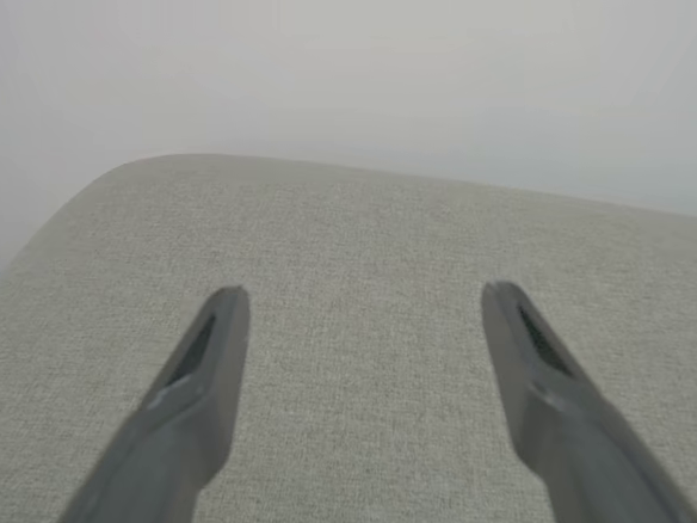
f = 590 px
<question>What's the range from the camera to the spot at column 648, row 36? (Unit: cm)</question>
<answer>51.5 cm</answer>
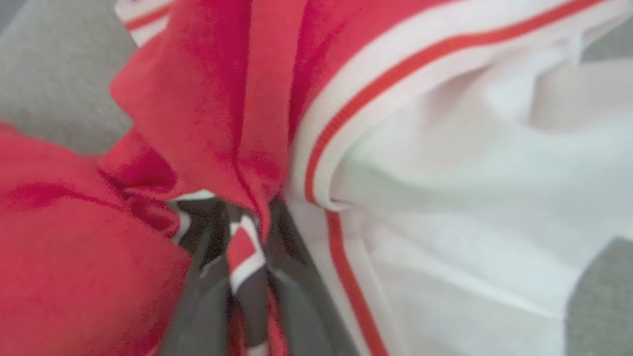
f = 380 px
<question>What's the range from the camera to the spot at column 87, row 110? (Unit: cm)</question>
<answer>12.2 cm</answer>
